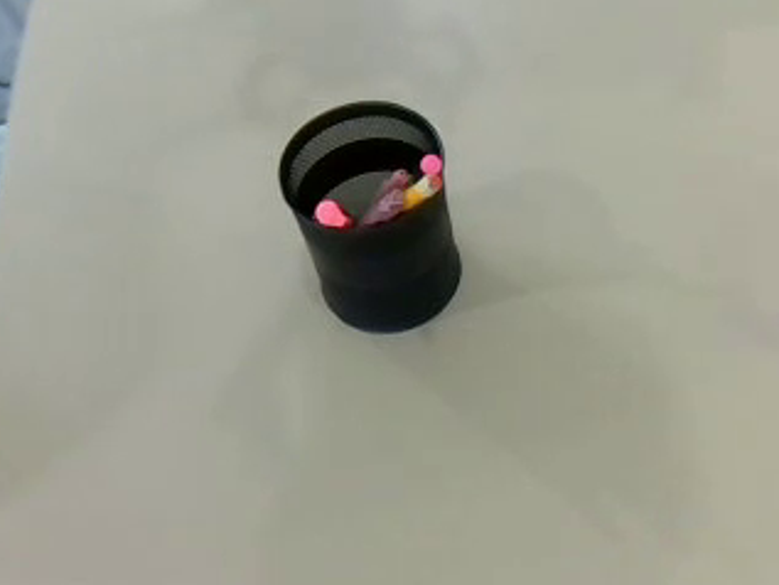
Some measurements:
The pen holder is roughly 0.068 metres across.
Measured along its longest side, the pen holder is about 0.127 metres.
